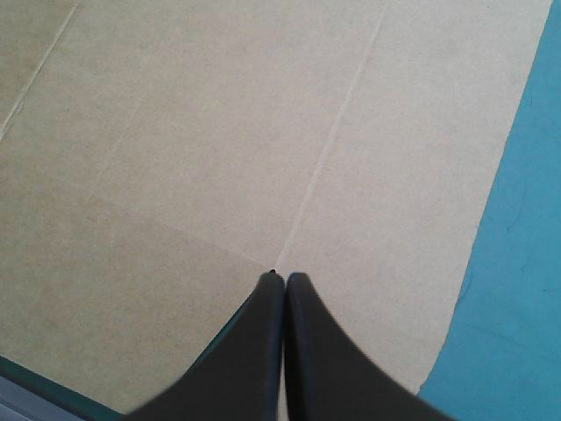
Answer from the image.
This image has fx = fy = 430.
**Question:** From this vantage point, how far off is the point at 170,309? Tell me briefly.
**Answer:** I'd say 24.6 cm.

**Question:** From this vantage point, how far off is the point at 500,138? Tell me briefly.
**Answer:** I'd say 26.7 cm.

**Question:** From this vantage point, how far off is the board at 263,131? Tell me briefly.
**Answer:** I'd say 27.0 cm.

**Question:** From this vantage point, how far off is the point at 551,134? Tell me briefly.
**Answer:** I'd say 26.7 cm.

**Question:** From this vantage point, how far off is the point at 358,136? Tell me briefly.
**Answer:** I'd say 26.8 cm.

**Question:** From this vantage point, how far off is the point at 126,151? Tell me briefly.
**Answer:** I'd say 26.7 cm.

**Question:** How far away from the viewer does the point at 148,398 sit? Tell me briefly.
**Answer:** The depth is 23.6 cm.

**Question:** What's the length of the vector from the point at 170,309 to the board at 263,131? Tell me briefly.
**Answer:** Just about 11.9 cm.

